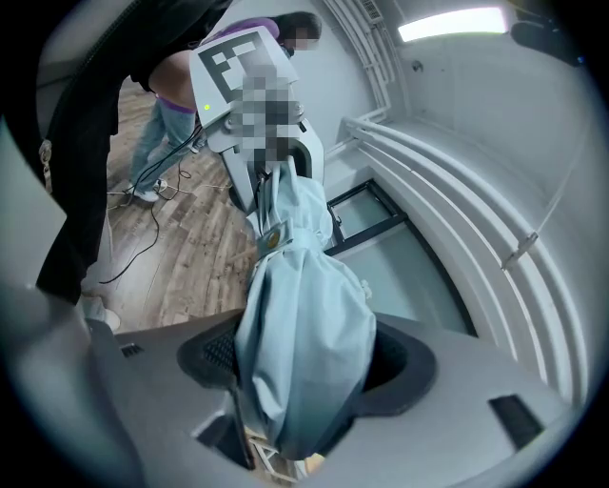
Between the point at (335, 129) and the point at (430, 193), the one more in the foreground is the point at (430, 193).
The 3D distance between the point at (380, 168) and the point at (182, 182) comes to 2.45 m.
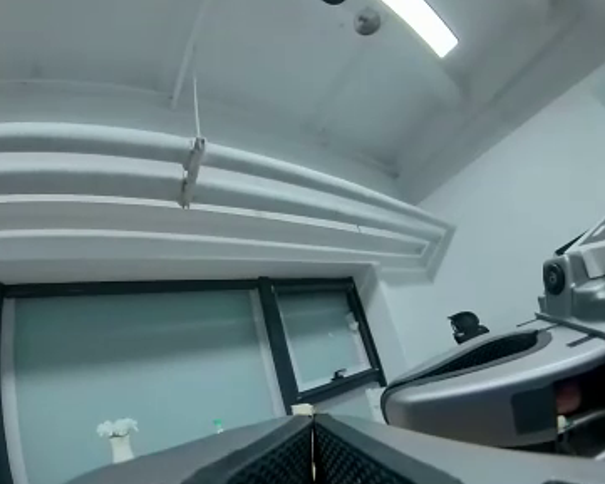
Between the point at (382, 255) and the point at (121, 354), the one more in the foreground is the point at (121, 354).
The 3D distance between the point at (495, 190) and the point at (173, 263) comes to 2.83 m.
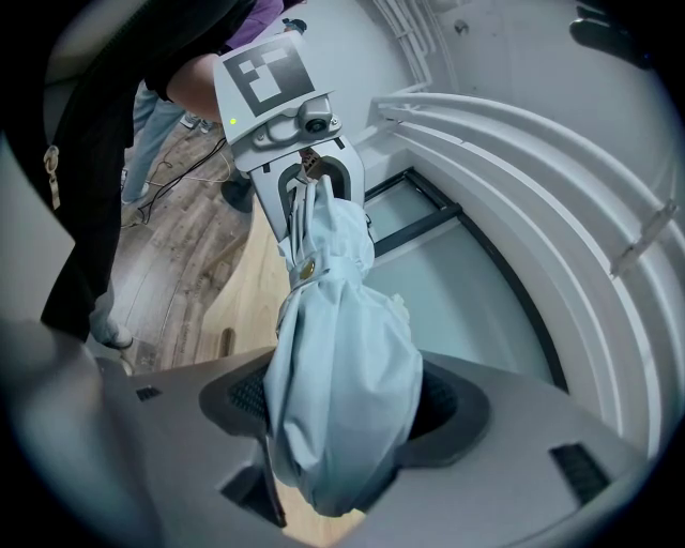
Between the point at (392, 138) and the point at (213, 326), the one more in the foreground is the point at (213, 326).
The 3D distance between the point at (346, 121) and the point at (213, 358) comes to 2.83 m.
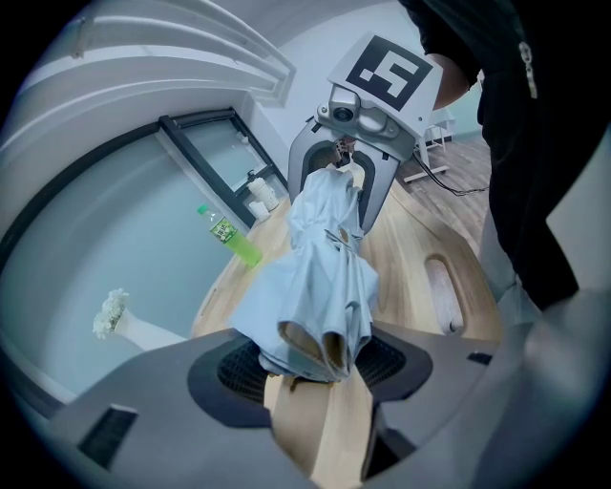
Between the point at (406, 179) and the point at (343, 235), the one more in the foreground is the point at (343, 235).
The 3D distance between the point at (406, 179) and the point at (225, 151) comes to 2.00 m.
